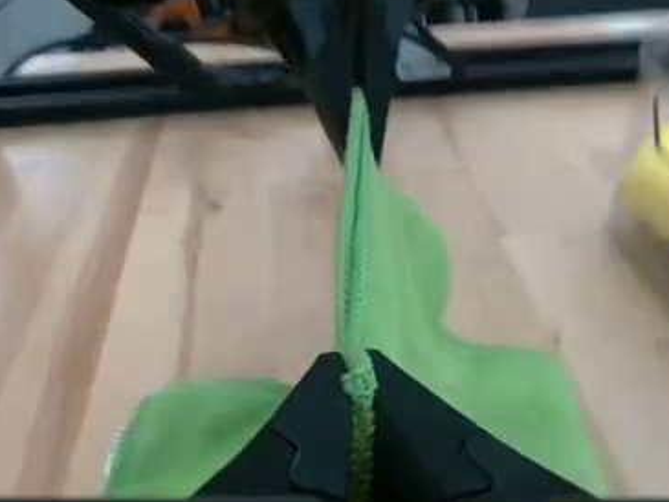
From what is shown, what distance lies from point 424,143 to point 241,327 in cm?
22.6

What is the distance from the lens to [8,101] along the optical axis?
0.50 meters

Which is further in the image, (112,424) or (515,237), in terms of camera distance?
(515,237)

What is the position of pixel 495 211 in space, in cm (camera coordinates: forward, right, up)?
(38.8, 10.2, 2.5)

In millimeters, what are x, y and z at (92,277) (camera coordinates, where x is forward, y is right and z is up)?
(342, -144, -16)

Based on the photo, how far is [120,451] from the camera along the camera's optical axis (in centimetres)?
24.3

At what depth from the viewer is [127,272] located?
1.134ft

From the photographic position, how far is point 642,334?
0.30 metres

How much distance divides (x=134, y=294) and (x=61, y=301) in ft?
0.14

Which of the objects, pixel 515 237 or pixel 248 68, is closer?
pixel 515 237

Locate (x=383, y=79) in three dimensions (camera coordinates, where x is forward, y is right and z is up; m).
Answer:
(0.200, 0.016, 0.056)

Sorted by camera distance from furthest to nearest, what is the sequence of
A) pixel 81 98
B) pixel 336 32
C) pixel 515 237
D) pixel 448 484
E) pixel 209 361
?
pixel 81 98
pixel 515 237
pixel 209 361
pixel 336 32
pixel 448 484

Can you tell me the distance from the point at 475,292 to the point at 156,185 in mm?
235

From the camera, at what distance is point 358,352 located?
0.323 feet

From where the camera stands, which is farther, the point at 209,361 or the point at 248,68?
the point at 248,68

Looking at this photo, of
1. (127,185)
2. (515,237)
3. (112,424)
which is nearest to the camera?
(112,424)

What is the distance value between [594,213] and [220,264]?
234 millimetres

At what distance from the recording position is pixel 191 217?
389mm

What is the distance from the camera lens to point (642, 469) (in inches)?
9.60

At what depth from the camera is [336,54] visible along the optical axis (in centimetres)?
19.7

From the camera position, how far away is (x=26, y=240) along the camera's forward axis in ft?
1.22

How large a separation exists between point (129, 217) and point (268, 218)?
9.5cm

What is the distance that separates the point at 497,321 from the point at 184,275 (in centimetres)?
17.6
